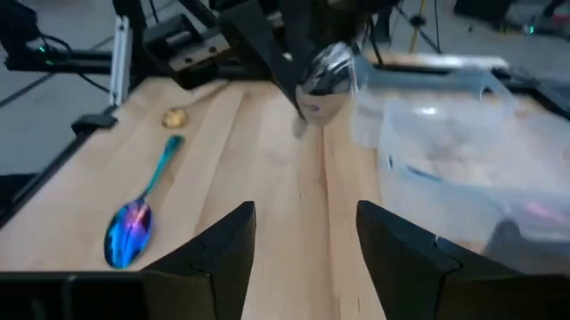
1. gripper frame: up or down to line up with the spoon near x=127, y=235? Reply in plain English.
You'd move down.
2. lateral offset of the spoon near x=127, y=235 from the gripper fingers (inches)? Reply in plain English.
From here, 6.3 inches left.
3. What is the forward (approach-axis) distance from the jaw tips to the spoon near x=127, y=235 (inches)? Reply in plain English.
5.3 inches or so.
